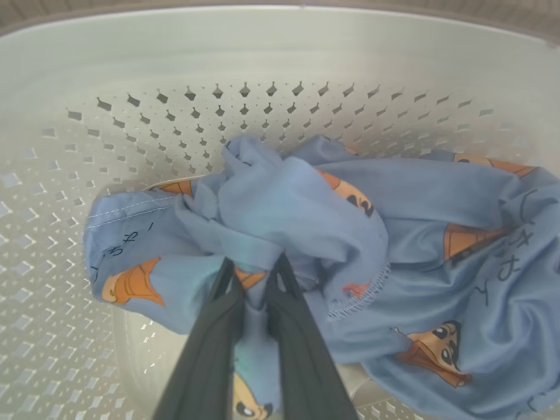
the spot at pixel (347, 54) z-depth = 4 in
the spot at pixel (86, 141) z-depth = 4 in
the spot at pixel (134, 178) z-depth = 6 in
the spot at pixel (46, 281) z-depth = 5 in
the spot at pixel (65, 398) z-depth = 5 in
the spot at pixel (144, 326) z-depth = 7 in
